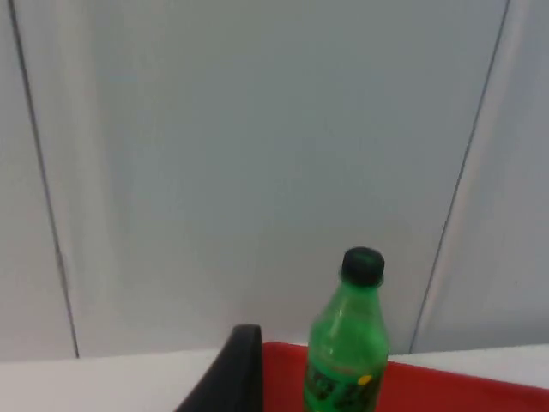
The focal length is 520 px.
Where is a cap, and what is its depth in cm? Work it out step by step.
Pixel: (363, 265)
Endpoints: (341, 266), (383, 266)
Apparent span = 383 - 341 = 42 px
True span ~ 2.9 cm
Distance = focal length * true span / apparent span = 520 * 2.9 / 42 = 35.9 cm
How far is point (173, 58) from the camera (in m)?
0.416
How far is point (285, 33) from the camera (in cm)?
41.8
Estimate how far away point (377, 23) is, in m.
0.425
